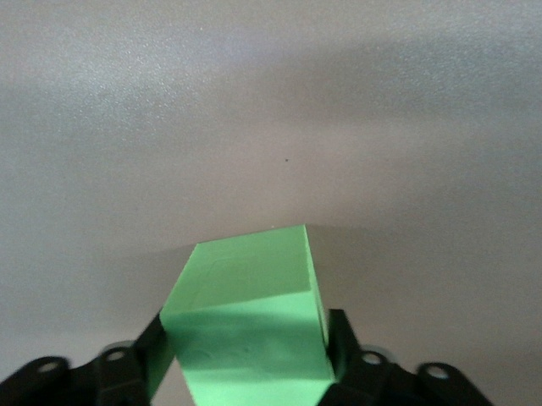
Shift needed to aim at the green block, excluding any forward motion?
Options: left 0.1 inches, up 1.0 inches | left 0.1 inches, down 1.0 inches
left 0.1 inches, up 1.0 inches
